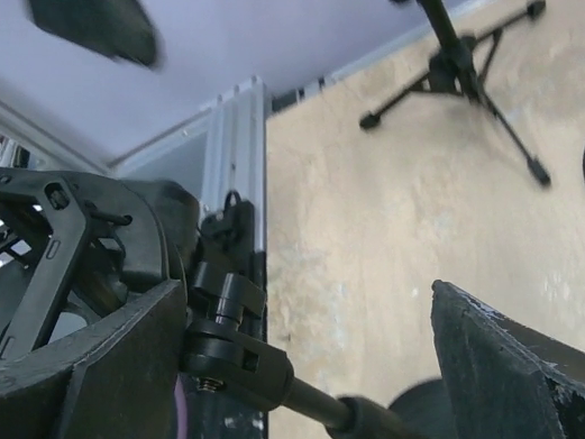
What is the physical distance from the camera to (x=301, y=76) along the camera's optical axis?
0.650m

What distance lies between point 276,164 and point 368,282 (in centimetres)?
20.4

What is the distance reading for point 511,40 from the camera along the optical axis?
0.446 meters

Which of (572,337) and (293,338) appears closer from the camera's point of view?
(572,337)

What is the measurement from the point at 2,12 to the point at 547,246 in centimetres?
61.1

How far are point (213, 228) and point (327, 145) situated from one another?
0.151 m

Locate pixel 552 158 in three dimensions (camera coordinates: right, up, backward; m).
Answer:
(0.201, 0.047, -0.366)

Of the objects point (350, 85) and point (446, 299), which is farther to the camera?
point (350, 85)

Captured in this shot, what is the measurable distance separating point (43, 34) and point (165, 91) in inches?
6.00

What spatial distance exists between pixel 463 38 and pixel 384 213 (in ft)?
0.516

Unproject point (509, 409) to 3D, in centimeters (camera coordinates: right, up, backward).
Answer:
(4.4, -3.8, -9.4)

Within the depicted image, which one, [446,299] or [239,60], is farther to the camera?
[239,60]

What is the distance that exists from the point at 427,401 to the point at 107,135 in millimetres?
597

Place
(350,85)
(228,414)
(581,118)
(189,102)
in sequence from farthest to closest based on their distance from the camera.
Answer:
(189,102)
(350,85)
(228,414)
(581,118)

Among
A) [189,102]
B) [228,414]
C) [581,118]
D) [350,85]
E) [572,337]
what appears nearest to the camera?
[572,337]

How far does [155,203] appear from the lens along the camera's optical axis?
1.301 ft

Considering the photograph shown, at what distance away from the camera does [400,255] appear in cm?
40.3

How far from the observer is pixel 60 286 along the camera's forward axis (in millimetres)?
156

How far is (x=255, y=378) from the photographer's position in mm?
148

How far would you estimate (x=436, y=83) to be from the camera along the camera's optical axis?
0.401m

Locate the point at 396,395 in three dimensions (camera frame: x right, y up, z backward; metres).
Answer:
(0.076, -0.128, -0.346)

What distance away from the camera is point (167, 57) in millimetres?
624

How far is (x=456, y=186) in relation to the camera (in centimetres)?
40.4
